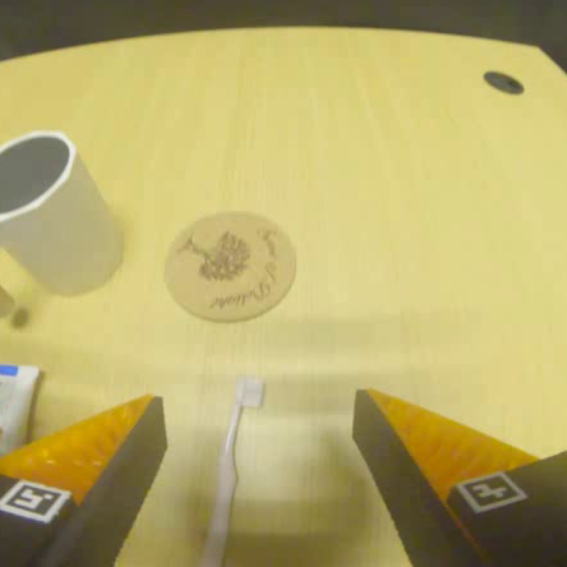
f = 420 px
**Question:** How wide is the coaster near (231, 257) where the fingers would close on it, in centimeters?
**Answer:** 8.4 cm.

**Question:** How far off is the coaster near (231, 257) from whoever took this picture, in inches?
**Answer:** 10.7 in.

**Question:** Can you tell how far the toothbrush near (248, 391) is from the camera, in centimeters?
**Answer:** 22.1 cm.

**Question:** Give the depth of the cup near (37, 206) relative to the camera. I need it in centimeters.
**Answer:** 18.7 cm.

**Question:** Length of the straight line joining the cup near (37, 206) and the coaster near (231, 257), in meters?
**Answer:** 0.128 m.

